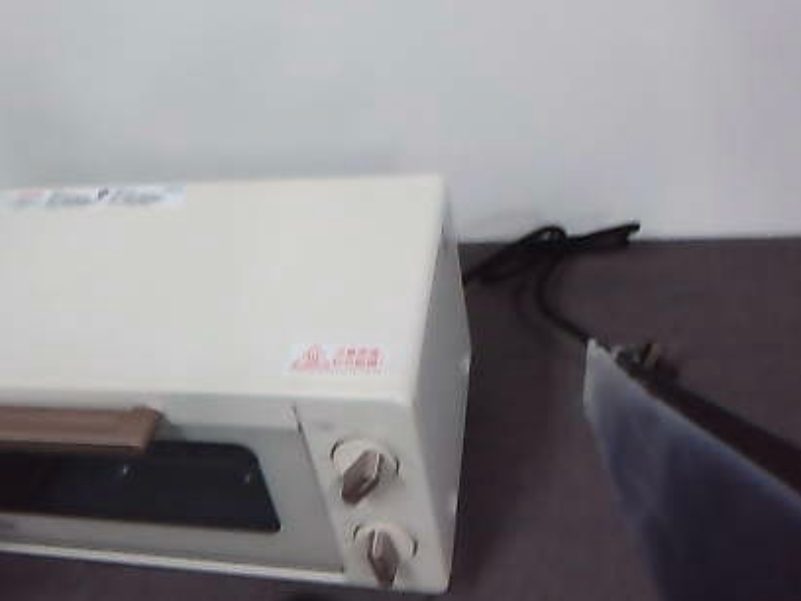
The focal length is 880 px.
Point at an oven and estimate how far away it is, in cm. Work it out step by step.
Position in the image: (205, 283)
Edges: (138, 564), (172, 182)
Size in the image = √((172 − 138)² + (564 − 182)²) = 384 px
True size ≈ 26.6 cm
Distance from the camera = focal length × true size / size in the image = 880 × 26.6 / 384 = 61.0 cm
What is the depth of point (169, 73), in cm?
82.0
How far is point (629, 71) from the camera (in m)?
0.73
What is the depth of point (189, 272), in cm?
57.1
